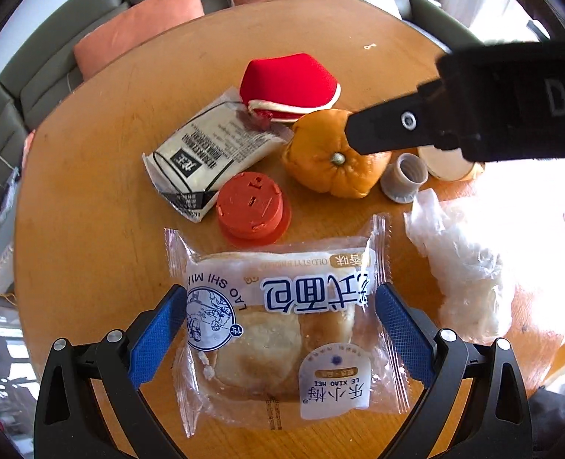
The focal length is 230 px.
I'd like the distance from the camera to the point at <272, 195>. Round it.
12 centimeters
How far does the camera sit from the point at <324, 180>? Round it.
12 centimeters
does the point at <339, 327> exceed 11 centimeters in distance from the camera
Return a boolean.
False
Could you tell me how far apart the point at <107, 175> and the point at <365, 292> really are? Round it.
23 centimeters
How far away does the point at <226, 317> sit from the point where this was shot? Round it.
9 centimeters
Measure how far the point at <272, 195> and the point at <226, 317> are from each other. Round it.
6 centimeters
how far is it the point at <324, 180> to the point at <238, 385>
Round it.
11 centimeters
